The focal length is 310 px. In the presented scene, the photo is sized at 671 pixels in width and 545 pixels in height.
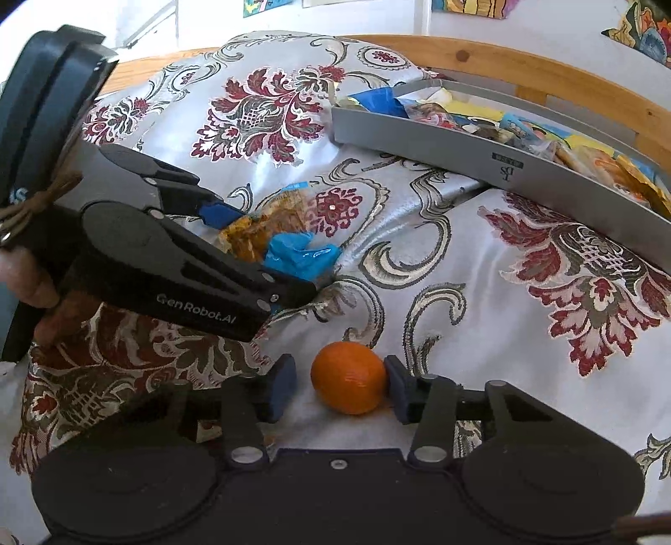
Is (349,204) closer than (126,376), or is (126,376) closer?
(126,376)

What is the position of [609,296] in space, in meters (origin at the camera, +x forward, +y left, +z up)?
(0.126, -0.150, -0.004)

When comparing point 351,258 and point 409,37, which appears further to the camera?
point 409,37

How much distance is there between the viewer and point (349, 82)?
304 mm

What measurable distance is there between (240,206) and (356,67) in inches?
9.23

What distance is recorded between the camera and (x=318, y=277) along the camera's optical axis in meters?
0.183

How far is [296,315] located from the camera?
178 millimetres

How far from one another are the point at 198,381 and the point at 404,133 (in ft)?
0.754

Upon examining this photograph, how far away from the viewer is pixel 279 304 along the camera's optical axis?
155mm

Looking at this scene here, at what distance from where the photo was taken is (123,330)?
160 mm

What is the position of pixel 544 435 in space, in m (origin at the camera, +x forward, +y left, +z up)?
(0.055, -0.047, -0.034)

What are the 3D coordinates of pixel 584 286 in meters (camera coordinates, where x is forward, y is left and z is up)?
(0.136, -0.137, 0.001)

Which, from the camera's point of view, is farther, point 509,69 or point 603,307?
point 509,69

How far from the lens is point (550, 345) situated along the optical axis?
134 mm

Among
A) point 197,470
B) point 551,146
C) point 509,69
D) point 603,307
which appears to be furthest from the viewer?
point 509,69

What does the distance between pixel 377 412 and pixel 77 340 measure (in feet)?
0.602

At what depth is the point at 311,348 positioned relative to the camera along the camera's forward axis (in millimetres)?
167

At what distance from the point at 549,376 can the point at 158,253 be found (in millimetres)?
182

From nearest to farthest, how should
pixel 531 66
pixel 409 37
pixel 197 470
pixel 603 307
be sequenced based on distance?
pixel 197 470 → pixel 603 307 → pixel 531 66 → pixel 409 37

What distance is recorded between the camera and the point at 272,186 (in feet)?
0.888

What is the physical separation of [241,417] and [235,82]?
0.376 metres

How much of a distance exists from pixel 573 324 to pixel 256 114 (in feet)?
1.116

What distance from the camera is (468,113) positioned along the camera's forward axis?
342 mm
